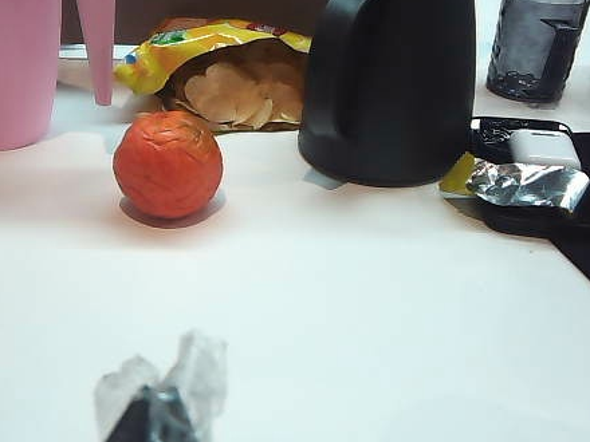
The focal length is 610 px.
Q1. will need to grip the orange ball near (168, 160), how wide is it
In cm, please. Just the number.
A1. 7.2

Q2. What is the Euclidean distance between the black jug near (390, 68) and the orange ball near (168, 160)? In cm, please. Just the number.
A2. 16.6

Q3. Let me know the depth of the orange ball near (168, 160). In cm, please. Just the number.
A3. 38.4

